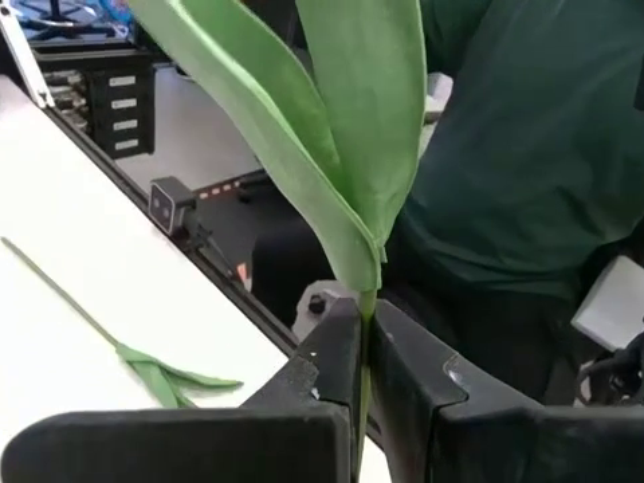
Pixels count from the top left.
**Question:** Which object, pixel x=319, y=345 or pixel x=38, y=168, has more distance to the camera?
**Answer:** pixel x=38, y=168

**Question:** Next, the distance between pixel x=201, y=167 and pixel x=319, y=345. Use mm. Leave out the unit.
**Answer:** 2099

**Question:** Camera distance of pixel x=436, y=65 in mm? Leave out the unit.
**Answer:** 652

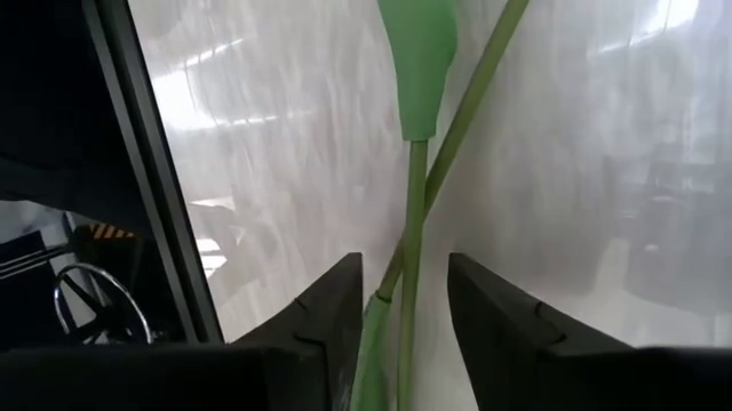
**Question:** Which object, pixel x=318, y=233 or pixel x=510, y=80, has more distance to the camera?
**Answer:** pixel x=318, y=233

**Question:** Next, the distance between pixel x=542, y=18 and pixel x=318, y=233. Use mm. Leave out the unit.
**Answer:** 87

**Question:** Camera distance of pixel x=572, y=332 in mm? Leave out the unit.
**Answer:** 62

